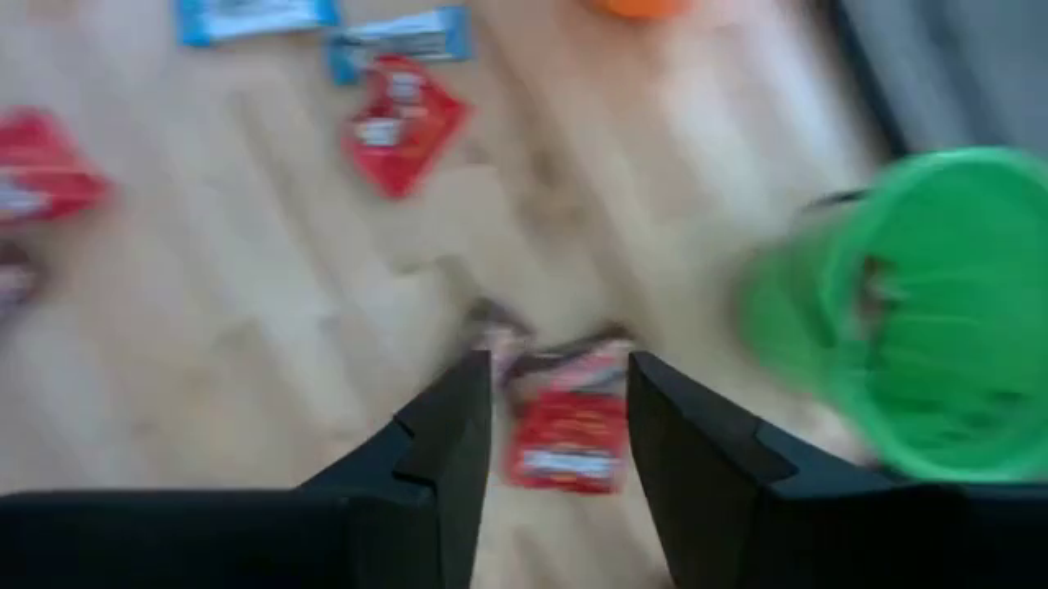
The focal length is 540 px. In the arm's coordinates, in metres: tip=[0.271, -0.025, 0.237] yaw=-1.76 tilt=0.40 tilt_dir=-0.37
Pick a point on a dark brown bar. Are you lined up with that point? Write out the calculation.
Dark brown bar: at (498, 328)
Where the gripper would land: (511, 332)
Error right in the picture ~ -0.008 m
Error up in the picture ~ 0.003 m
Picture right, in the arm's axes = (cos(yaw), sin(yaw)) = (cos(-1.76), sin(-1.76)) = (-0.188, -0.982)
Picture up, in the arm's axes = (-sin(yaw), cos(yaw)) = (0.982, -0.188)
Move = error right * picture right + error up * picture up = -0.008 * (-0.188, -0.982) + 0.003 * (0.982, -0.188) = (0.004, 0.007) m
Goal = tip + move = (0.271, -0.025) + (0.004, 0.007) = (0.275, -0.018) m
Distance to move = sqrt(0.004**2 + 0.007**2) = 0.008 m
Lined up (within 0.02 m)? 0.008 < 0.02, so yes
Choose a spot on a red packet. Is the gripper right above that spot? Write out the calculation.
Red packet: at (564, 434)
Where the gripper would land: (511, 332)
Error right in the picture ~ 0.035 m
Error up in the picture ~ -0.068 m
Picture right, in the arm's axes = (cos(yaw), sin(yaw)) = (cos(-1.76), sin(-1.76)) = (-0.188, -0.982)
Picture up, in the arm's axes = (-sin(yaw), cos(yaw)) = (0.982, -0.188)
Move = error right * picture right + error up * picture up = 0.035 * (-0.188, -0.982) + (-0.068) * (0.982, -0.188) = (-0.073, -0.022) m
Goal = tip + move = (0.271, -0.025) + (-0.073, -0.022) = (0.198, -0.047) m
Distance to move = sqrt((-0.073)**2 + (-0.022)**2) = 0.076 m
Lined up (within 0.02 m)? 0.076 >= 0.02, so no
